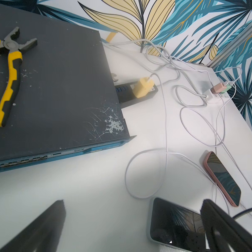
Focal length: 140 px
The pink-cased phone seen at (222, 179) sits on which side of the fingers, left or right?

Right.

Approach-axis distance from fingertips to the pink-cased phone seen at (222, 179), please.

About 9.9 inches.

